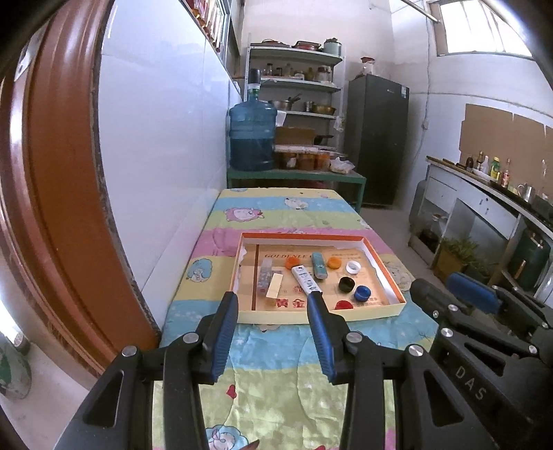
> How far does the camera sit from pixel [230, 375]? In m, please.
Roughly 0.233 metres
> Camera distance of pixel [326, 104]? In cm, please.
Roughly 206.9 centimetres
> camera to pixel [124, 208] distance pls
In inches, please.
Roughly 8.2 inches
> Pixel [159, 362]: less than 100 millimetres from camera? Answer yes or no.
Yes
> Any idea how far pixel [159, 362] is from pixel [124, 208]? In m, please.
Roughly 0.215 metres
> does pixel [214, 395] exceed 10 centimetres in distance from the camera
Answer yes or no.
Yes
